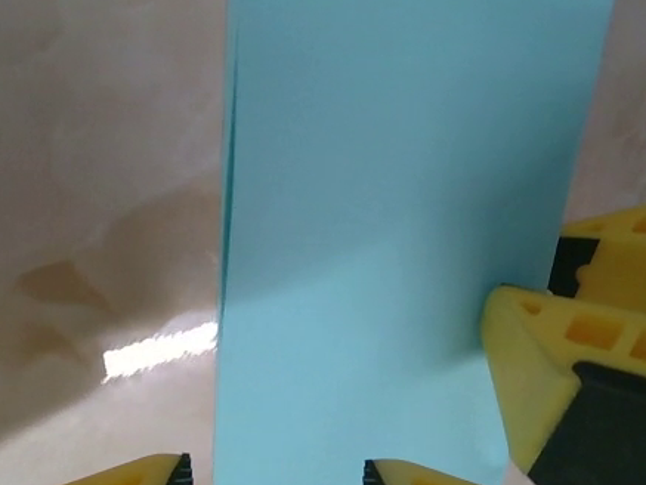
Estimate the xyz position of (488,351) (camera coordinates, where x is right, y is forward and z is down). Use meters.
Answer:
(0.042, 0.150, 0.028)

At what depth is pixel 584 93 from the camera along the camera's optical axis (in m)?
0.159

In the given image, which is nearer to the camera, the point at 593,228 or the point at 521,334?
the point at 521,334

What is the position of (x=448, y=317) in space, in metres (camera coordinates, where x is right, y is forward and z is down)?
(0.032, 0.154, 0.019)

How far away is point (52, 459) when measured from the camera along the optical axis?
0.101 meters

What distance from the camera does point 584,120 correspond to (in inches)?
6.40

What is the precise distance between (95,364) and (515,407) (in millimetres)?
92

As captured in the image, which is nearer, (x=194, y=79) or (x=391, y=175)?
(x=194, y=79)

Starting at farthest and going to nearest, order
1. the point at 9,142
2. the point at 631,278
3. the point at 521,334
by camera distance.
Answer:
1. the point at 631,278
2. the point at 521,334
3. the point at 9,142

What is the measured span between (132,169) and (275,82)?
30 mm

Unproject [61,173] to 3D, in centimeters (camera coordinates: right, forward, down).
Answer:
(-4.1, 8.8, -1.1)

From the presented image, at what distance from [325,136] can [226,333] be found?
0.044 m

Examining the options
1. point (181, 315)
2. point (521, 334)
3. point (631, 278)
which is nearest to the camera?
point (181, 315)

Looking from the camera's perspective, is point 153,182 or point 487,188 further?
point 487,188

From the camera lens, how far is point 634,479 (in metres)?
0.114

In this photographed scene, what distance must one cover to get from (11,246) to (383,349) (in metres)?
0.089

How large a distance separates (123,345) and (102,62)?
4.9 centimetres

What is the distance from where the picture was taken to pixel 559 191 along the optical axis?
6.40 inches

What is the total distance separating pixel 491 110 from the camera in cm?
13.9

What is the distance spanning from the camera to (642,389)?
107mm

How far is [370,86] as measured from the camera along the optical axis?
118 millimetres

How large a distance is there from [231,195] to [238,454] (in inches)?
2.34

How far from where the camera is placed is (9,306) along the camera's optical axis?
89mm
